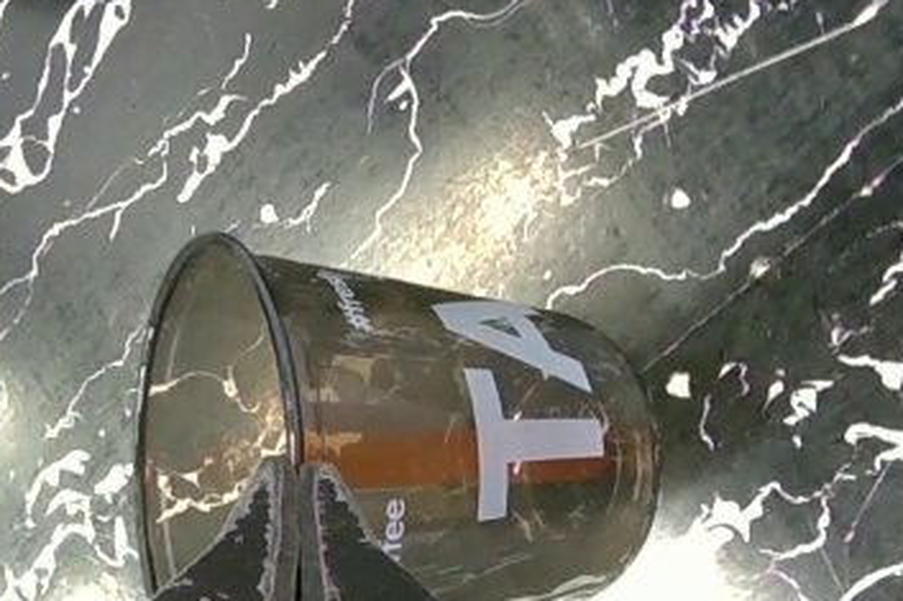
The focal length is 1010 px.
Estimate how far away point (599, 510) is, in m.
0.206
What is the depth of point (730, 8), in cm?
25.8
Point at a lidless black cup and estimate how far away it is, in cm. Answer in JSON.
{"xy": [484, 428], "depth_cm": 17.9}
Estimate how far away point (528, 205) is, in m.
0.283
